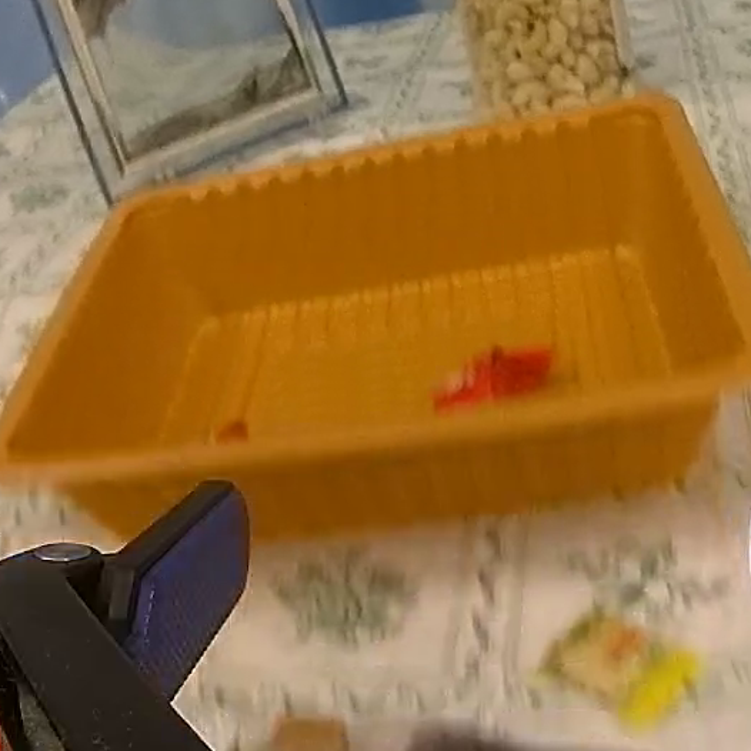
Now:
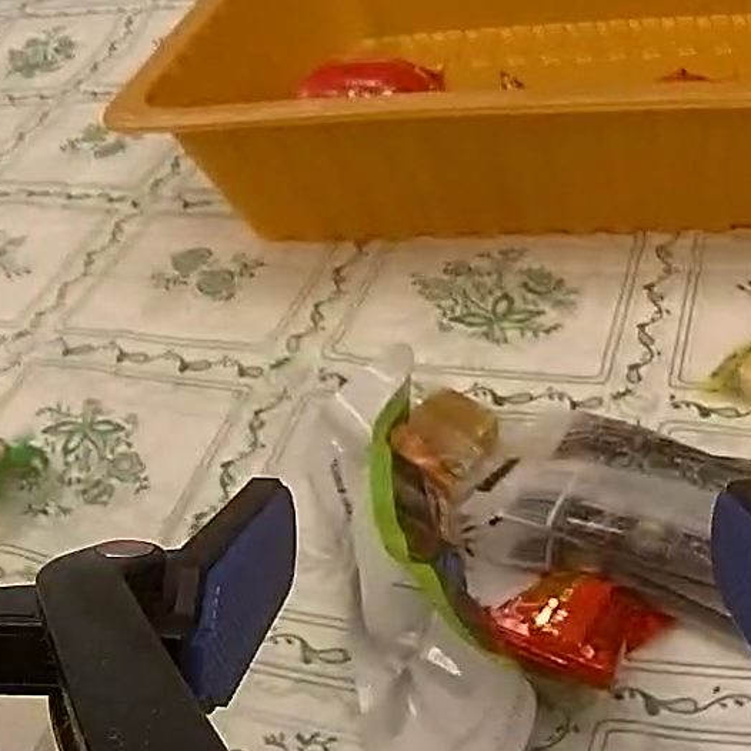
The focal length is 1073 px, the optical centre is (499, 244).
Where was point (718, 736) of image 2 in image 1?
out of view
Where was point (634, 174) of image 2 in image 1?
[454, 479]
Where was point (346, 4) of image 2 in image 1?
[187, 290]
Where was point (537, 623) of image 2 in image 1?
out of view
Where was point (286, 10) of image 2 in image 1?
[129, 313]
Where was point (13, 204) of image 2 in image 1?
out of view
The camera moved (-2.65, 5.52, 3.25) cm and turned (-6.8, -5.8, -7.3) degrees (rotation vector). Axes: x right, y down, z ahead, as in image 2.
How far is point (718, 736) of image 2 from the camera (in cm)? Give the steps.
In image 1: out of view, so can't triangulate
Estimated depth ≈ 19.3 cm
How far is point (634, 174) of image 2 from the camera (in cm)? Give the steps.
In image 1: (454, 479)
Lens distortion: small
Corrected for the turn = (454, 479) rotated by (6.8, 5.8, 7.3) degrees = (541, 348)
Disparity in y = 348 - 174 = 174 px
Pixels from centre = 348 - 244 = 104 px
Depth = (focal length × move down - pixels from centre × move ahead) / disparity = (1073 × 5.52 - 104 × 3.25) / 174 = (5922.96 - 338) / 174 = 5584.96 / 174 = 32.1 cm
